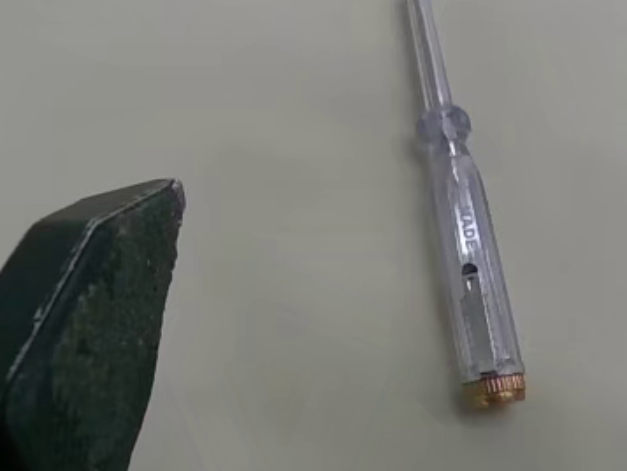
Depth ordering question: the surface at (547, 429) in front of the surface at (445, 32) relative to the camera? Reply YES or NO.
YES.
Depth-wise, how much farther is the surface at (410, 159) than the surface at (513, 380)?
Roughly 2.6 centimeters.
How much distance lies between the surface at (547, 429) and the surface at (420, 394), point to point?
About 2.4 centimeters apart.
I want to know how far the surface at (420, 394) is from the camera.
12.9 centimeters or so.
From where the camera stands, is the surface at (508, 304) or the surface at (18, 303) closer?
The surface at (18, 303) is closest.
